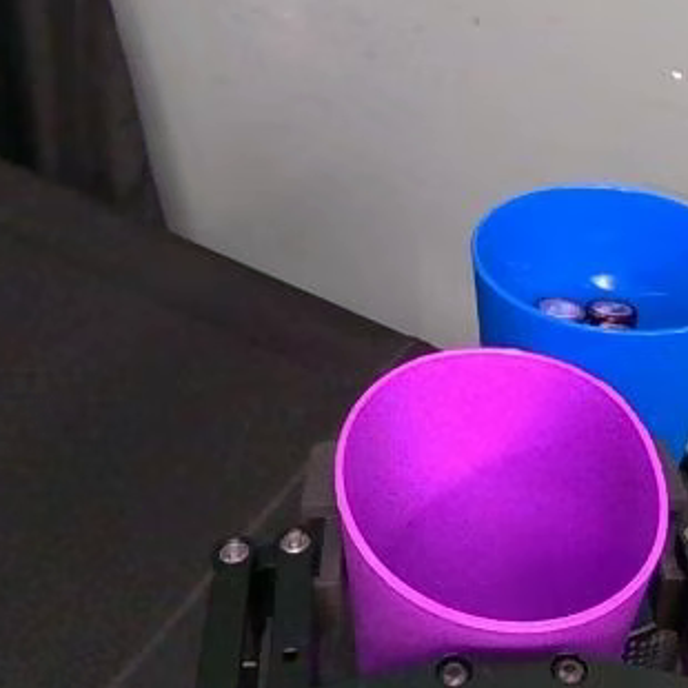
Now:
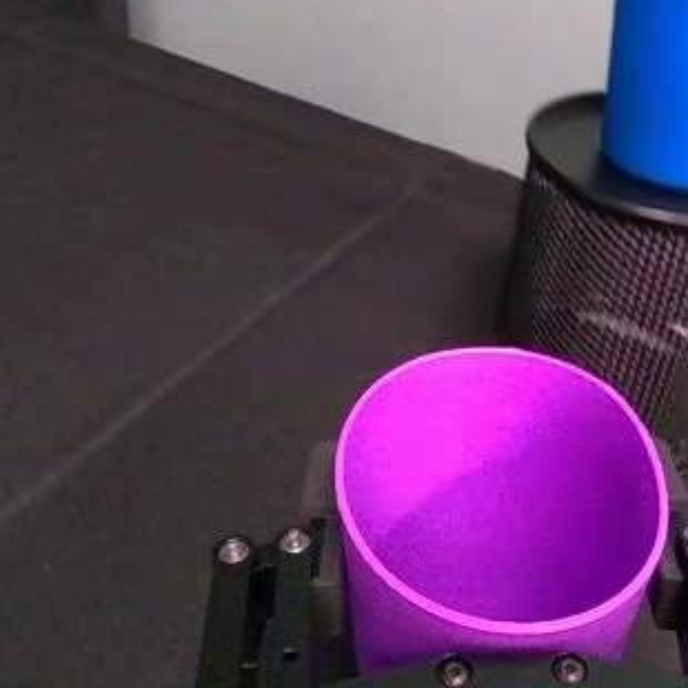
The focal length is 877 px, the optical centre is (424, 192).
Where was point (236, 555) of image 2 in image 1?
on the gripper
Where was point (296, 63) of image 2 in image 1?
[302, 143]
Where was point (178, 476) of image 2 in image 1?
out of view
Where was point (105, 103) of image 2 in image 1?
[54, 301]
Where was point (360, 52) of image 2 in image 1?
[363, 133]
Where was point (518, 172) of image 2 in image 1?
hidden
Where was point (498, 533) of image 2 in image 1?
moved
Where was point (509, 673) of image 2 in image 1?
on the gripper
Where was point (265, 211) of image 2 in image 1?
[198, 451]
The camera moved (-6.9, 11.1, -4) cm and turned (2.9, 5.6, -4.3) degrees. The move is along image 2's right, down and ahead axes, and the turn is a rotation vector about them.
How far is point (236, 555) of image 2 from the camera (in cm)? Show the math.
In image 1: it moves with the camera, so can't triangulate
Depth ≈ 13.7 cm
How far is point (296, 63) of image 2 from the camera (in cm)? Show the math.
In image 1: (302, 143)
Lens distortion: small
Without the rotation = (302, 143) rotated by (-2.9, -5.6, 4.3) degrees = (216, 175)
Shift in y = 175 - 63 = 112 px
Pixels from centre = 175 - 192 = -17 px
Depth = (focal length × move down - pixels from centre × move ahead) / shift = (877 × 11.1 - (-17) × (-4)) / 112 = (9734.7 - 68) / 112 = 9666.7 / 112 = 86.3 cm
